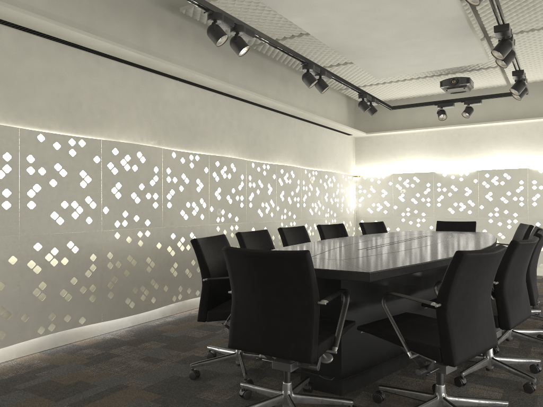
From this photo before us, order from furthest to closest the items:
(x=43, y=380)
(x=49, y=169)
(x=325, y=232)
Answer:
(x=325, y=232)
(x=49, y=169)
(x=43, y=380)

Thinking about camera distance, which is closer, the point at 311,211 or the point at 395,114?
the point at 311,211

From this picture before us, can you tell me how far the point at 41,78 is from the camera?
303 cm

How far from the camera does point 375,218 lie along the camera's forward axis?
23.6ft

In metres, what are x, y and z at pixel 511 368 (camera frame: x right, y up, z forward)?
(1.24, -0.85, 2.42)

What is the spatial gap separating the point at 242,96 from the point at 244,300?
9.95ft

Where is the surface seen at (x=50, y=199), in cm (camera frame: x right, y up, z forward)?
(-141, 3, 301)

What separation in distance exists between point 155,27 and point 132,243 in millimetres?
1789

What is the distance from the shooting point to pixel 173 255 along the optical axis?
3954mm

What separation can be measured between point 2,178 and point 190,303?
1.98 meters

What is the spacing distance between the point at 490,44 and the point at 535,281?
10.3ft

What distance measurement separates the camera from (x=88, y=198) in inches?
131

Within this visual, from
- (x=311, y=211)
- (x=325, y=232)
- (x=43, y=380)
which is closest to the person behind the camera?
(x=43, y=380)

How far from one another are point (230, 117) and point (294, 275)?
3.15 metres

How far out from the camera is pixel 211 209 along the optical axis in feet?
14.7

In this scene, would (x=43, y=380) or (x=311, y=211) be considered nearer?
(x=43, y=380)

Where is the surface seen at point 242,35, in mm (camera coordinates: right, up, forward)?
(-188, 1071, 3002)

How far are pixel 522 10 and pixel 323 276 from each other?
3.16m

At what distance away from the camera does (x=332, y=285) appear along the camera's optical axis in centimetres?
232

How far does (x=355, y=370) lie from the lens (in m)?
2.36

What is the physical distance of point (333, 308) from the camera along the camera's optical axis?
232cm

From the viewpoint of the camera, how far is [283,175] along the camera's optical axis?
5.48m
